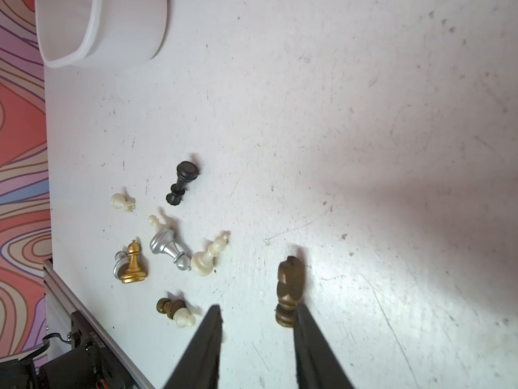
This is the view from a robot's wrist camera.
which way to nudge the arm for the white pawn at pixel x=202, y=261, left or right
left
In gripper-forward terms, how far away is the white pawn at pixel x=202, y=261 from the tips in inches? A rough figure will do.
4 in
